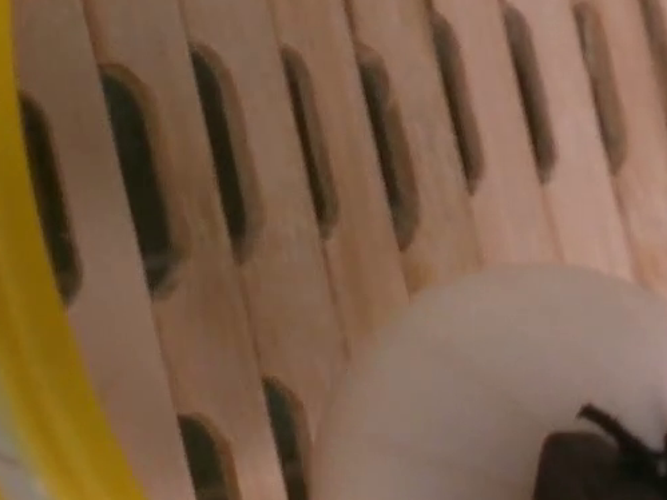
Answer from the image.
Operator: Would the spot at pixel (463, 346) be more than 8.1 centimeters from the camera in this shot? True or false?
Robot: True.
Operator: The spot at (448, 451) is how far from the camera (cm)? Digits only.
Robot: 12.6
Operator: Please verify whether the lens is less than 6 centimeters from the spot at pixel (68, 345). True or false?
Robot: False.
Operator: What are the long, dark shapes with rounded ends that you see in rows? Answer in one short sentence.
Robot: They are slots, or elongated openings.
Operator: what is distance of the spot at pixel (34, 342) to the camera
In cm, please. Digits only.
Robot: 12.9
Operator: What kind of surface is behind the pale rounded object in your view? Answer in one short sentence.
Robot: It is a surface of light wooden slats.
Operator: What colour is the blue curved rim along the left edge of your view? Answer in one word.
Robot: Yellow
